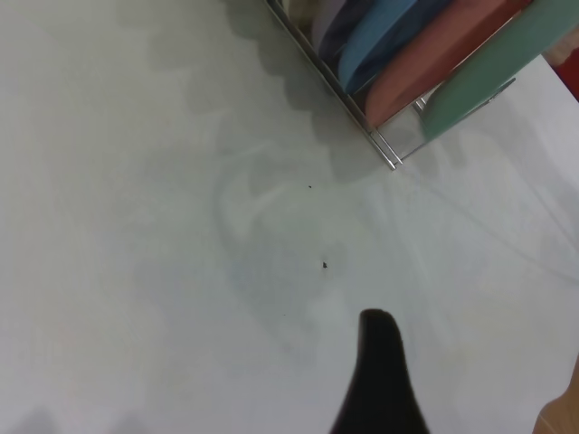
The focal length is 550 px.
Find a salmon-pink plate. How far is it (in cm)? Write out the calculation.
Pixel: (434, 59)
Endpoints: (422, 30), (453, 66)
Size in pixels = sqrt((453 - 422)**2 + (66 - 30)**2) = 48 px
Real size ~ 3.3 cm
Depth = focal length * real size / size in pixels = 550 * 3.3 / 48 = 37.8 cm
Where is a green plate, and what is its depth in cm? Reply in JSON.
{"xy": [488, 71], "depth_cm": 34.5}
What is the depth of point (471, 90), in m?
0.358
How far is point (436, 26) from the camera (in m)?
0.376
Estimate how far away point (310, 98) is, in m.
0.497
